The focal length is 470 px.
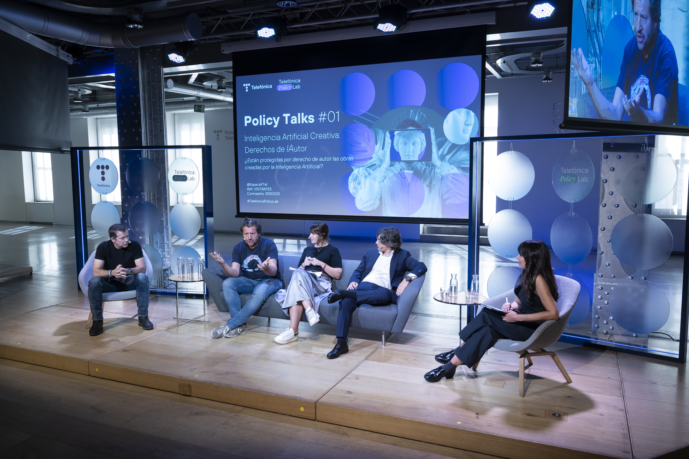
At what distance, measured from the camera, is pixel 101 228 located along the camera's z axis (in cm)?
622

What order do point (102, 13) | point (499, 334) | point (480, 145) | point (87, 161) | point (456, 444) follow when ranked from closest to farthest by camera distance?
point (456, 444) < point (499, 334) < point (480, 145) < point (102, 13) < point (87, 161)

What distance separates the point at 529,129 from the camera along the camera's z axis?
1025cm

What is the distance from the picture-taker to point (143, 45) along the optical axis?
612cm

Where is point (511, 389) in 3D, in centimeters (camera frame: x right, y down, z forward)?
(120, 115, 340)

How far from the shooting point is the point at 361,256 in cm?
972

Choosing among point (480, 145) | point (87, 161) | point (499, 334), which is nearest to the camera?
point (499, 334)

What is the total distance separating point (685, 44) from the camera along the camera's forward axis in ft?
10.1

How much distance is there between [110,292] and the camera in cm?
489

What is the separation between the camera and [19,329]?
4820 mm

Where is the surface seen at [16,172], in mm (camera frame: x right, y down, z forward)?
(-10602, -1833, 15320)

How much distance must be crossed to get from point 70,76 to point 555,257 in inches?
354

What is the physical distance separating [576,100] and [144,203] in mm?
5159

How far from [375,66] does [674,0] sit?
128 inches

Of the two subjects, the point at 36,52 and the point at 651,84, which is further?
the point at 36,52

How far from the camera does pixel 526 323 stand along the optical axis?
135 inches

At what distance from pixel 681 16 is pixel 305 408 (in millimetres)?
3569

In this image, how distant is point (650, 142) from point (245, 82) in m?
4.78

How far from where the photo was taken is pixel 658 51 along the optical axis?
3061 millimetres

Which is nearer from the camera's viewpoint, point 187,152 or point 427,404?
point 427,404

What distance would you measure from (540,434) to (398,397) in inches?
36.1

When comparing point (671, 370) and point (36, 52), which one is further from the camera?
point (36, 52)

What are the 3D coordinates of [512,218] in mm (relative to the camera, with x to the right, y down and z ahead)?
(1624, -111, 4574)
